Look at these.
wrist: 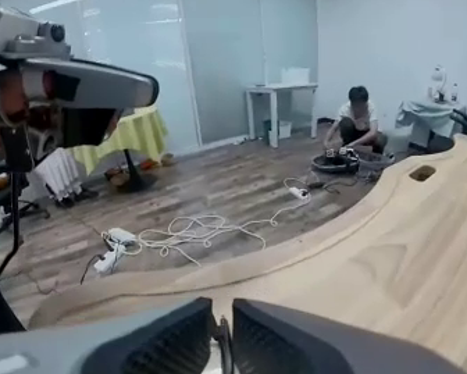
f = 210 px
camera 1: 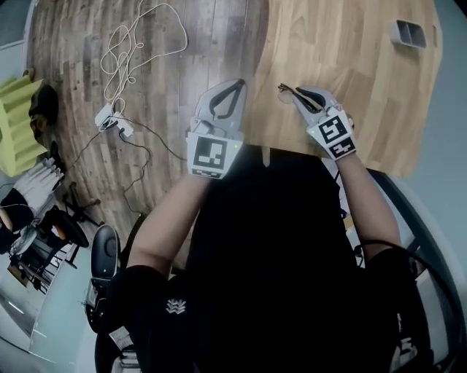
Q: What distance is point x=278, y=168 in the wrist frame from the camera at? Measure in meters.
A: 2.26
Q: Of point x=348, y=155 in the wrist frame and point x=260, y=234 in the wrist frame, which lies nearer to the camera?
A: point x=260, y=234 in the wrist frame
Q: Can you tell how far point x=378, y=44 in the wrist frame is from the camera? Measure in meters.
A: 2.32
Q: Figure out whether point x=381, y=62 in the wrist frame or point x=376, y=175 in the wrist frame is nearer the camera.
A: point x=376, y=175 in the wrist frame
